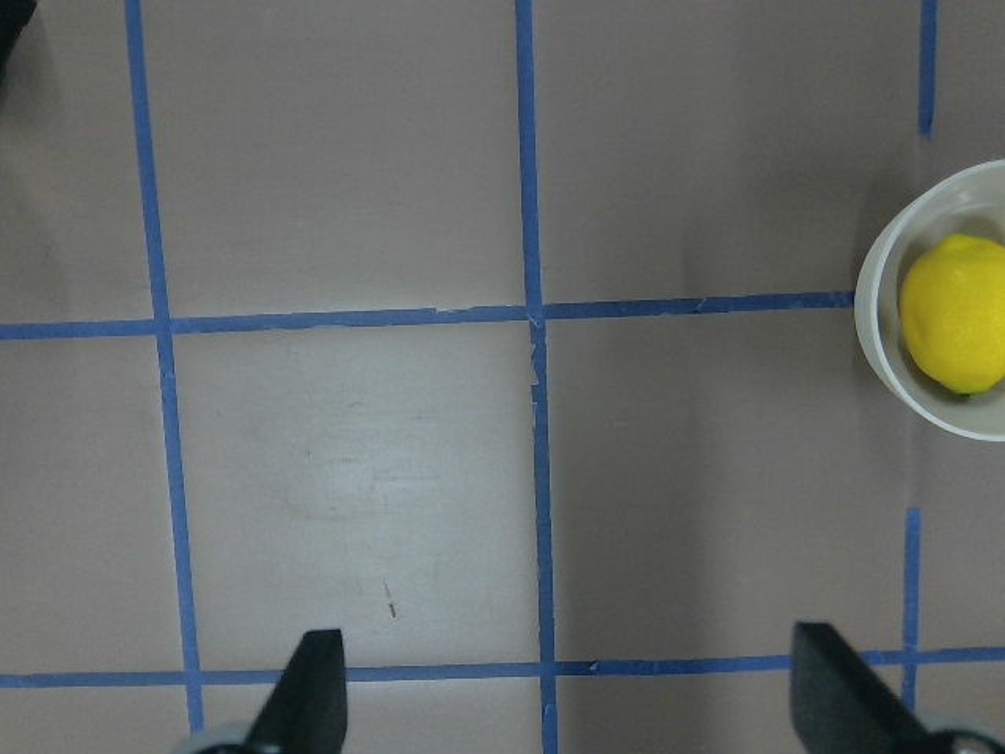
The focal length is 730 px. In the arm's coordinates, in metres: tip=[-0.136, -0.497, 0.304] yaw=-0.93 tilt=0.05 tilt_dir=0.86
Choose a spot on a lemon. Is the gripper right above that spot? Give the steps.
Lemon: pixel (953, 286)
Spot straight below the gripper: (535, 435)
Gap right in the picture: about 0.230 m
Gap up in the picture: about 0.086 m
Picture right, in the arm's axes = (cos(yaw), sin(yaw)) = (cos(-0.93), sin(-0.93)) = (0.598, -0.802)
Picture up, in the arm's axes = (-sin(yaw), cos(yaw)) = (0.802, 0.598)
Move = gap right * picture right + gap up * picture up = 0.230 * (0.598, -0.802) + 0.086 * (0.802, 0.598) = (0.207, -0.133) m
Goal = tip + move = (-0.136, -0.497) + (0.207, -0.133) = (0.071, -0.630) m
Distance to move = sqrt(0.207^2 + (-0.133)^2) = 0.246 m
Lined up (within 0.02 m)? 0.246 >= 0.02, so no
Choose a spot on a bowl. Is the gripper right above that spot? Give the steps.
Bowl: pixel (964, 203)
Spot straight below the gripper: (535, 435)
Gap right in the picture: about 0.262 m
Gap up in the picture: about 0.138 m
Picture right, in the arm's axes = (cos(yaw), sin(yaw)) = (cos(-0.93), sin(-0.93)) = (0.598, -0.802)
Picture up, in the arm's axes = (-sin(yaw), cos(yaw)) = (0.802, 0.598)
Move = gap right * picture right + gap up * picture up = 0.262 * (0.598, -0.802) + 0.138 * (0.802, 0.598) = (0.267, -0.128) m
Goal = tip + move = (-0.136, -0.497) + (0.267, -0.128) = (0.131, -0.625) m
Distance to move = sqrt(0.267^2 + (-0.128)^2) = 0.296 m
Lined up (within 0.02 m)? 0.296 >= 0.02, so no
